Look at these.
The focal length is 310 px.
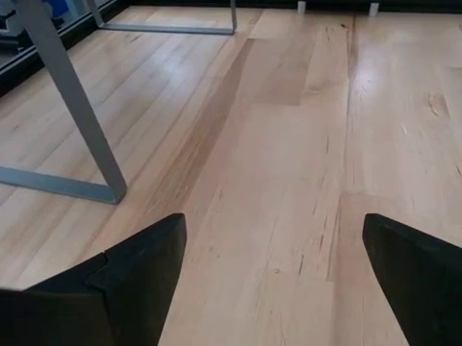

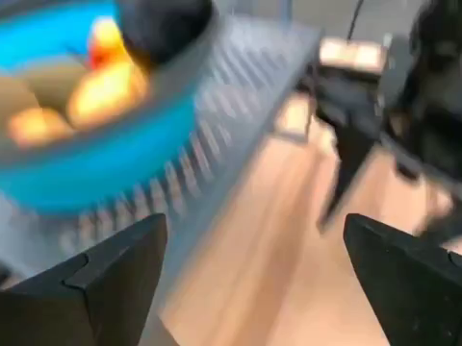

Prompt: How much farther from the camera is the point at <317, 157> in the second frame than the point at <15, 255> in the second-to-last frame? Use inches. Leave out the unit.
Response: 7.6

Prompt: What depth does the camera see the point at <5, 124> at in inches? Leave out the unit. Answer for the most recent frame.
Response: 6.1

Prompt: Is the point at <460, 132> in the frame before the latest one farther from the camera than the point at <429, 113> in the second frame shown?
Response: yes

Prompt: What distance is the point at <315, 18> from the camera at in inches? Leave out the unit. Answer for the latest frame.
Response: 97.5

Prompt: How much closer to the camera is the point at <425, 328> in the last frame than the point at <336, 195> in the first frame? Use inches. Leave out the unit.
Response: 6.1

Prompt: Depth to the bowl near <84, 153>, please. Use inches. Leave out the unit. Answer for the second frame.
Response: 4.8

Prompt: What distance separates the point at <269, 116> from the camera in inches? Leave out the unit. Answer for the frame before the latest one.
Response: 11.8

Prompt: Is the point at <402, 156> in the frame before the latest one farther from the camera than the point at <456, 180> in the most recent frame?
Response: yes

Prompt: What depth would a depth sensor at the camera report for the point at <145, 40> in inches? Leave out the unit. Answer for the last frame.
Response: 6.5

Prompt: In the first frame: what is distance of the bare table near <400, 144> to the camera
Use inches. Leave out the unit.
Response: 10.1

